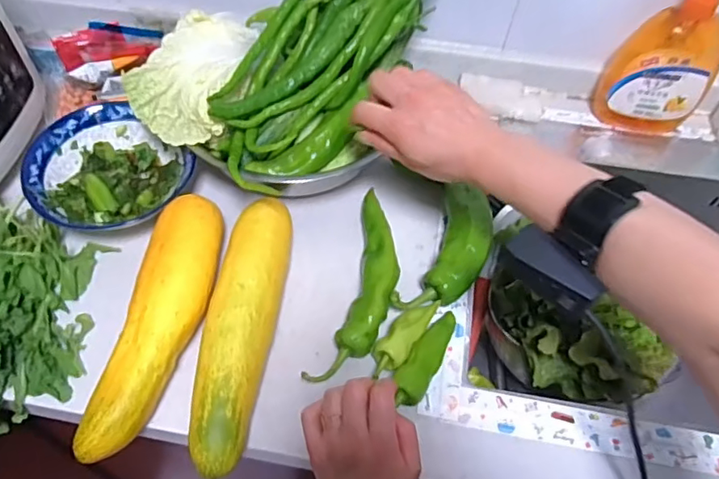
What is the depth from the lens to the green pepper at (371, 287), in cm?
53.8
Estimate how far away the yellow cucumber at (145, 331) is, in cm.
48.6
